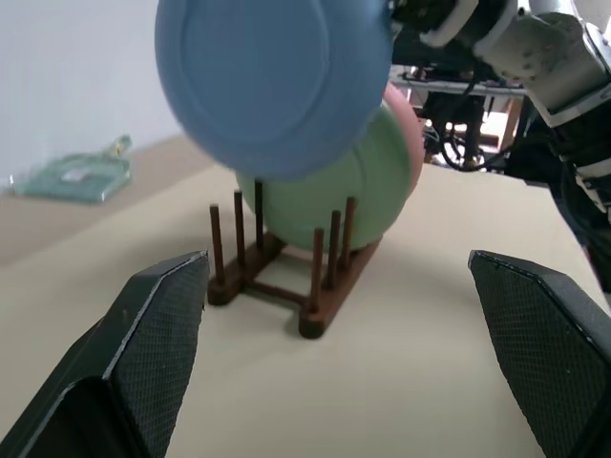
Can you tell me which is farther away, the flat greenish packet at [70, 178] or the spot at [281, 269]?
the flat greenish packet at [70, 178]

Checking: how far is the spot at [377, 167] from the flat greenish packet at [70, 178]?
approx. 49.1 cm

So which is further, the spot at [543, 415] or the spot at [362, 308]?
the spot at [362, 308]

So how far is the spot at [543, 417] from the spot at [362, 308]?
approx. 28.4 cm

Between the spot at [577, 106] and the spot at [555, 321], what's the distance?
approx. 29.0 cm

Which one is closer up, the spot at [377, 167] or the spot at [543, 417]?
the spot at [543, 417]

